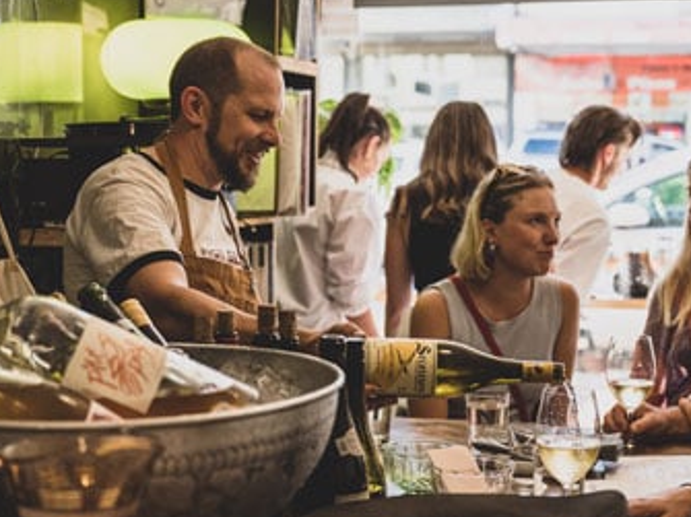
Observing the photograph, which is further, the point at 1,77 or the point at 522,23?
the point at 522,23

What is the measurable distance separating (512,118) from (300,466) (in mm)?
7647

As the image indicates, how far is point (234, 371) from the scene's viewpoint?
1588mm

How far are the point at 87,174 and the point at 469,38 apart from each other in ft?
16.1

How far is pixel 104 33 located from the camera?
3.83m

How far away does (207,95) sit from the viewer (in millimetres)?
2996

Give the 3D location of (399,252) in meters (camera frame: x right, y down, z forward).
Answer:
(0.19, -0.02, 4.80)

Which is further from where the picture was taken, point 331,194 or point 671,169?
point 671,169

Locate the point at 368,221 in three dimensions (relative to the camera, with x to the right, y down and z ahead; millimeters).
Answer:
(84, -138, 4931)

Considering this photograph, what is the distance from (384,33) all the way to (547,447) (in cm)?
541

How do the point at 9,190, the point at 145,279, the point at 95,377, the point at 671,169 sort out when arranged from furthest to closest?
1. the point at 671,169
2. the point at 9,190
3. the point at 145,279
4. the point at 95,377

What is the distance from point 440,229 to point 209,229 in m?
1.75

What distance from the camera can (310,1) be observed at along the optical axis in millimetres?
4453

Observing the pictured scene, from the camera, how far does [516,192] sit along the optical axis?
3536mm

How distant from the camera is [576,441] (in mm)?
2027

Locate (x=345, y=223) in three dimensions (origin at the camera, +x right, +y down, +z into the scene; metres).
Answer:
(0.00, -0.13, 4.88)

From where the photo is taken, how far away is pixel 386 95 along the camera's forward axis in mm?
7804

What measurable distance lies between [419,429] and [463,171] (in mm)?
2165

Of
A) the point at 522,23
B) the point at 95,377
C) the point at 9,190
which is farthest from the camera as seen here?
the point at 522,23

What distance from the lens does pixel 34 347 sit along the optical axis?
1250mm

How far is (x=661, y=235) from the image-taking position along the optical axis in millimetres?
6733

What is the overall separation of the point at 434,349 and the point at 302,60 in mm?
2717

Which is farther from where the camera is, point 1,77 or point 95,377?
point 1,77
